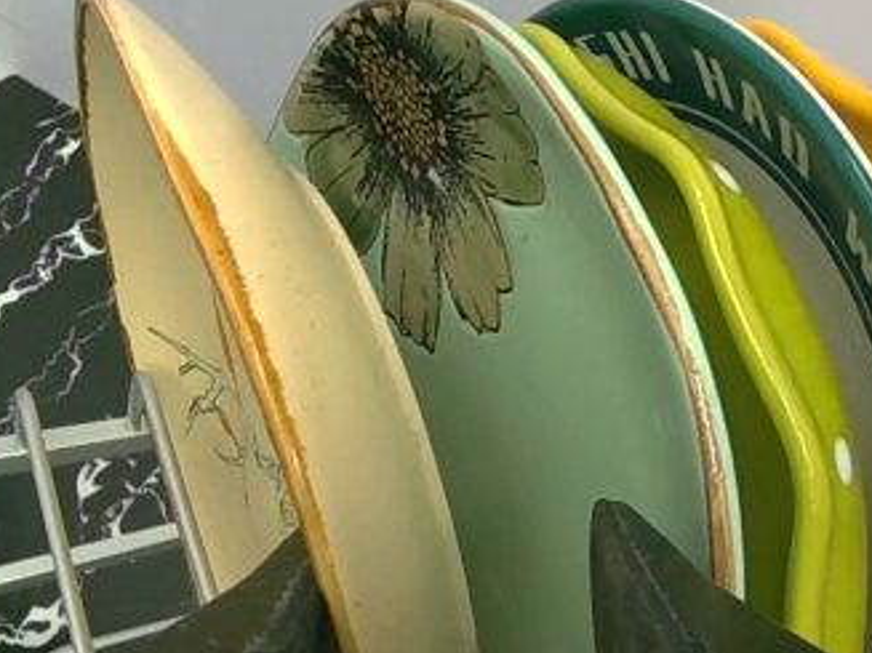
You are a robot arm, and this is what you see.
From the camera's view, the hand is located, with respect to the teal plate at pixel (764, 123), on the left.
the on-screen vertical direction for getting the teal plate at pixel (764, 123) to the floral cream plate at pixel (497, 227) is down
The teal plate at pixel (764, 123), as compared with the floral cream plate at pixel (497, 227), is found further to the right in the image.
